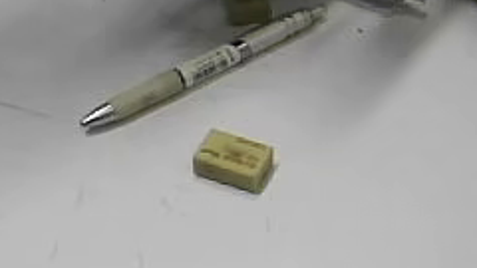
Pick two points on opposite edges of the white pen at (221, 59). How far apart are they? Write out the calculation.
Actual size ≈ 14.3 cm
Opposite edges: (82, 127), (325, 9)
Size in the image = √((325 − 82)² + (127 − 9)²) = 270 px
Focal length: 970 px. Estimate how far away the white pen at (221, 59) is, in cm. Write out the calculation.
Distance from the camera = focal length × actual size ÷ size in the image = 970 × 14.3 ÷ 270 = 51.4 cm
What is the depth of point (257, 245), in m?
0.42
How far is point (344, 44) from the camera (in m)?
0.51
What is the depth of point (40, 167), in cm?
44.8
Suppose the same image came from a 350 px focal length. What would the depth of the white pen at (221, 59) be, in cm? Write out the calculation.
Distance from the camera = focal length × actual size ÷ size in the image = 350 × 14.3 ÷ 270 = 18.5 cm
